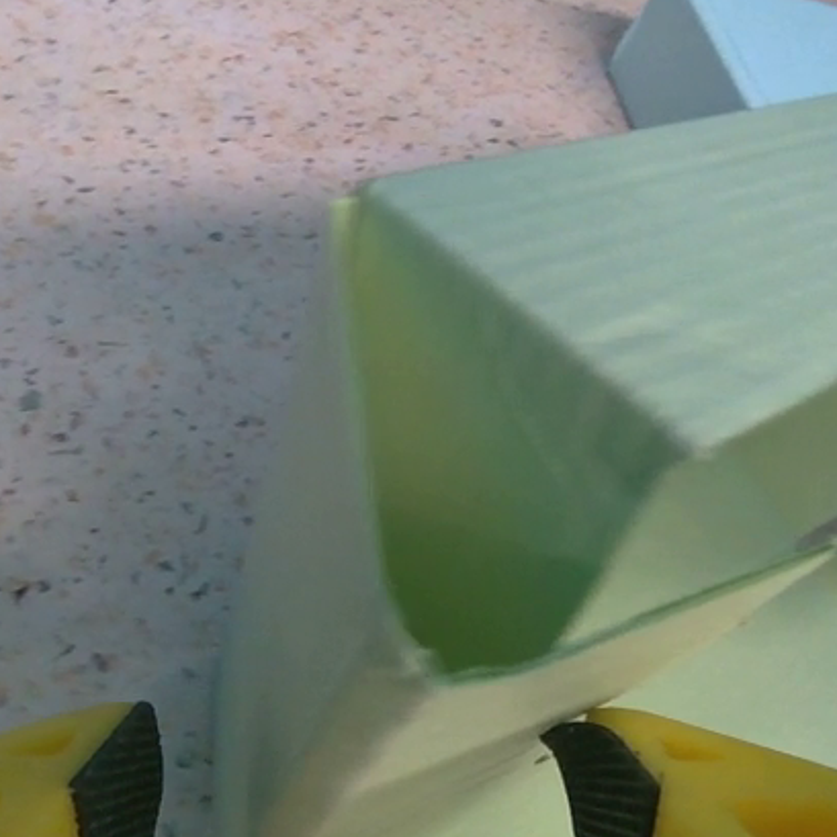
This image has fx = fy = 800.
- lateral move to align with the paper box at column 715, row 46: 103 millimeters to the right
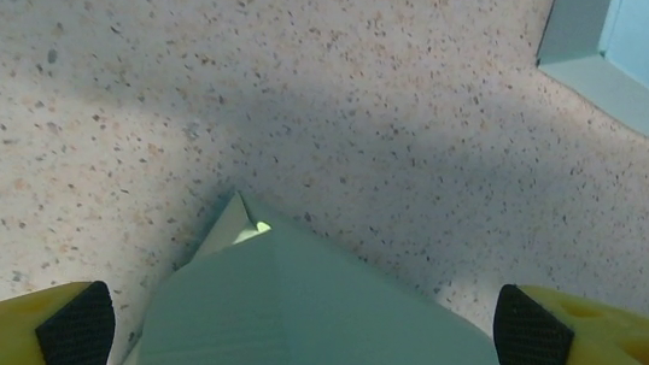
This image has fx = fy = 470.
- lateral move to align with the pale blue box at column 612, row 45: 170 millimeters to the right
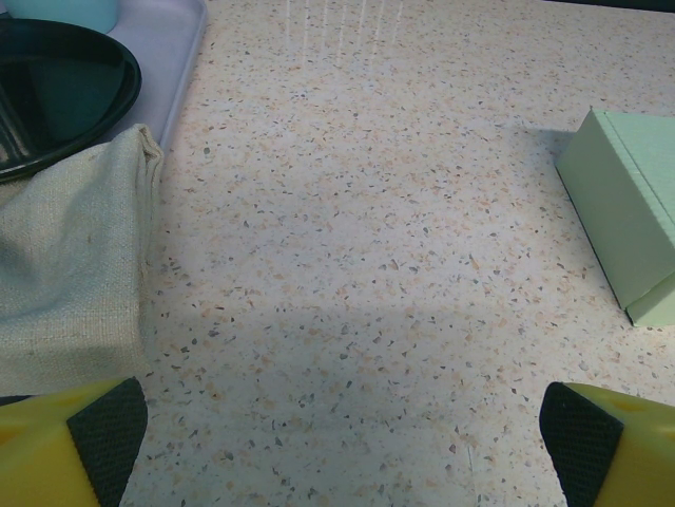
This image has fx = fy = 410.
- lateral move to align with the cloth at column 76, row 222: 102 millimeters to the left
